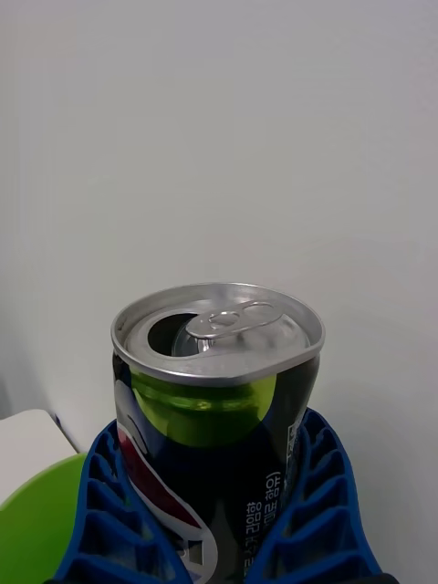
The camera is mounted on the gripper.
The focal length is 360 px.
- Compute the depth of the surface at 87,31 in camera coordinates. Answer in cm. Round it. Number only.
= 30
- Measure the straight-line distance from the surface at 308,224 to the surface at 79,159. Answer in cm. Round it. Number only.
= 28
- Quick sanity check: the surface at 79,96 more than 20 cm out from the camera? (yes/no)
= Yes
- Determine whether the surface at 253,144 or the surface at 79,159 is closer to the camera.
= surface at 253,144
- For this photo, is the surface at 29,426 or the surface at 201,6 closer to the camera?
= surface at 201,6
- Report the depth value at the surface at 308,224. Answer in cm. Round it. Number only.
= 19
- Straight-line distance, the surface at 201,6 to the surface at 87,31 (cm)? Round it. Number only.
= 15
